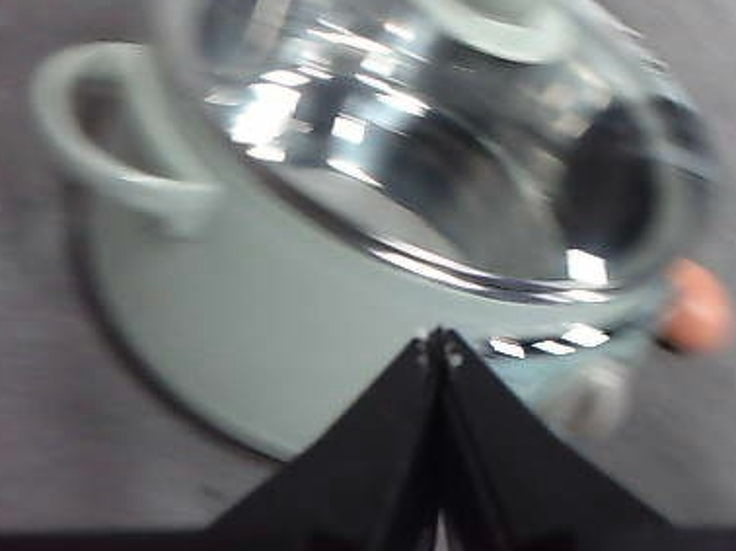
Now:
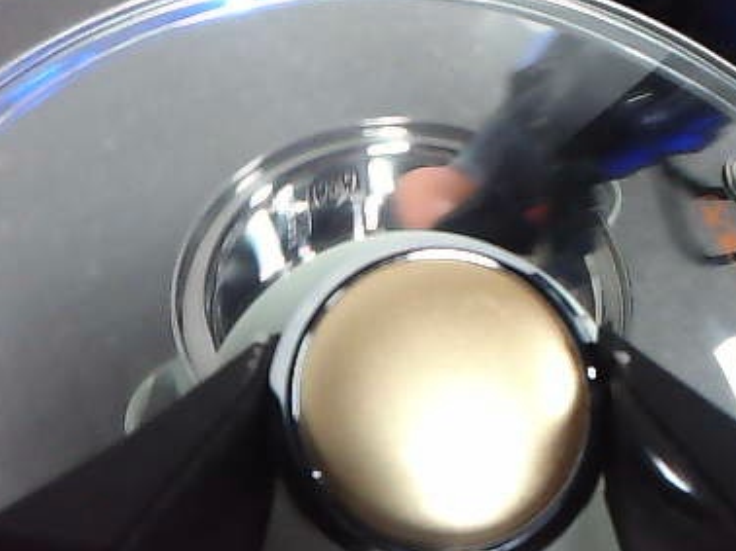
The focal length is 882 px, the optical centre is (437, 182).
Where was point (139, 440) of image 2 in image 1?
on the gripper
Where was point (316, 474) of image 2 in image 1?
moved
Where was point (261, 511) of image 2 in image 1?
on the gripper
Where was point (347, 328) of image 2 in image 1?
moved
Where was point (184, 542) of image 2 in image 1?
on the gripper
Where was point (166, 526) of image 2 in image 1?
on the gripper
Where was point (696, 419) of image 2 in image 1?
on the gripper
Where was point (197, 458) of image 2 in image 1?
on the gripper
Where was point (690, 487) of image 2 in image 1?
on the gripper
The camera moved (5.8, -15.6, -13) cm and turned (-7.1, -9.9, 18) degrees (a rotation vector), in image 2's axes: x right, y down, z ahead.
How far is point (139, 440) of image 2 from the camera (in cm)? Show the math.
Match in image 1: it moves with the camera, so can't triangulate
Depth by eye ≈ 9.6 cm
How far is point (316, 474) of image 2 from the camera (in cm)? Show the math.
Match in image 1: it moved, so can't triangulate
Depth by eye ≈ 10.4 cm
